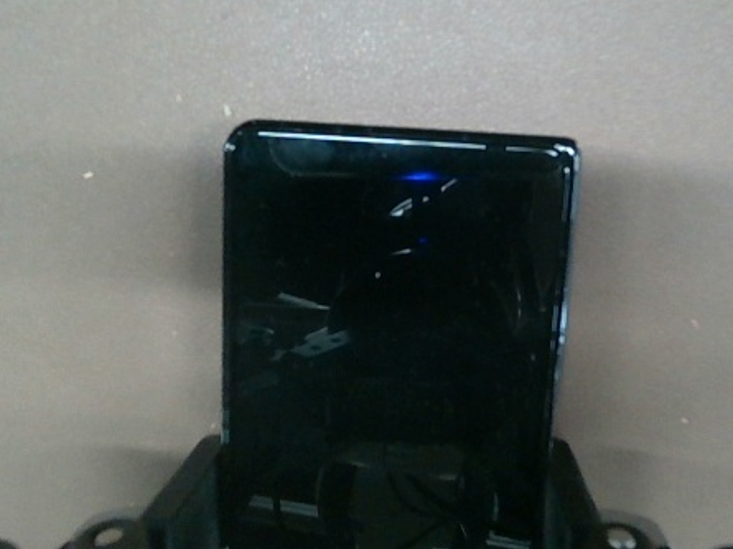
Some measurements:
closer one (the phone at [397, 284], pixel [15, 506])	the phone at [397, 284]
estimated depth of pixel [384, 60]	130 millimetres
pixel [651, 190] depth (from camera)	130 millimetres
pixel [371, 43] distance from viewpoint	130 millimetres
pixel [443, 182]-pixel [704, 515] closer to camera	pixel [443, 182]
est. distance pixel [704, 515] to the phone at [397, 284]	94 millimetres
